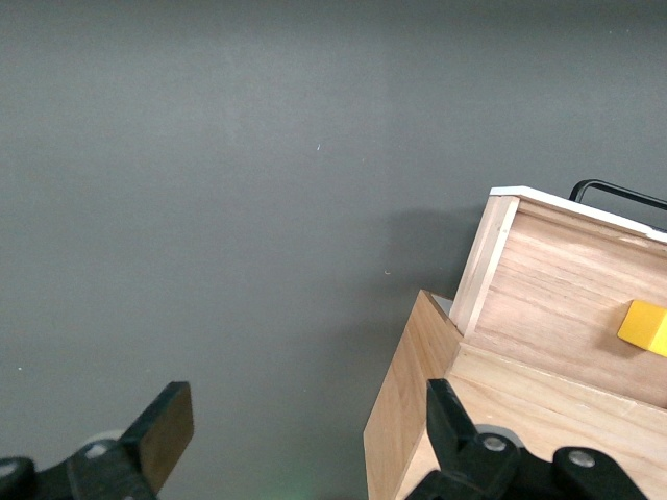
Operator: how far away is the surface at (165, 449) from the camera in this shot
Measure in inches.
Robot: ~5.0 in
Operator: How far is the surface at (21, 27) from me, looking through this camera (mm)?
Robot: ~538 mm
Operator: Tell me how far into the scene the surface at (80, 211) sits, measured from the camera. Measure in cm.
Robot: ~58.5 cm
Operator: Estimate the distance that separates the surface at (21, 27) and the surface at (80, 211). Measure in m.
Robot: ~0.250 m
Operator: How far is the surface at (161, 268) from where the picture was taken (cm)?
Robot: ~60.0 cm
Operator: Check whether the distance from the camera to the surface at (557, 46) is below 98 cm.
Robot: yes
